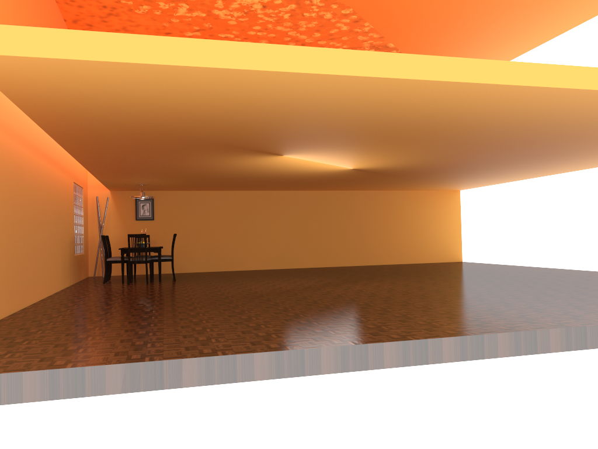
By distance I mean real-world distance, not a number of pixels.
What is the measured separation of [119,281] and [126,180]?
1744 mm

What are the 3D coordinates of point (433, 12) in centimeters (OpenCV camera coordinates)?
(213, -336, 821)

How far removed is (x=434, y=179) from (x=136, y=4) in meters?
5.89

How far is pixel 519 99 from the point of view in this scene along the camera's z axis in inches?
158

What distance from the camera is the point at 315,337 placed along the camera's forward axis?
11.7 feet

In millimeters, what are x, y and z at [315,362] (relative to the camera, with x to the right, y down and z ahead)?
(103, 855, 3204)

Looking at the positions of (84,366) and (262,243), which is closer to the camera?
(84,366)

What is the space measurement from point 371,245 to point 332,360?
878 centimetres

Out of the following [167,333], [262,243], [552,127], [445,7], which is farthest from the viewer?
[262,243]

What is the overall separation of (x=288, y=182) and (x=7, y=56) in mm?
6951

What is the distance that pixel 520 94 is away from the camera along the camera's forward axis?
12.7 ft

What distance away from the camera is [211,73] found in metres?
3.22

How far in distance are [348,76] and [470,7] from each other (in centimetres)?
582

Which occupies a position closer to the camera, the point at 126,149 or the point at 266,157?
the point at 126,149

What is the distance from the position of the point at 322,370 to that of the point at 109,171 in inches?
217

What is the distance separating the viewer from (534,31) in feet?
29.9

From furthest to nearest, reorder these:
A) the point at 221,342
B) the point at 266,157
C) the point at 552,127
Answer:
the point at 266,157 > the point at 552,127 > the point at 221,342

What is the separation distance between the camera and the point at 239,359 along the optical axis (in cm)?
309

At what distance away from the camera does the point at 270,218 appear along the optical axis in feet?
37.1

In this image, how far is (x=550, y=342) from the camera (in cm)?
364

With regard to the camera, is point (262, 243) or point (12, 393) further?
point (262, 243)

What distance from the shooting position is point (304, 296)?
598cm

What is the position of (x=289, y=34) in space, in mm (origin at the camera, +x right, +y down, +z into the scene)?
(-156, -3284, 8946)
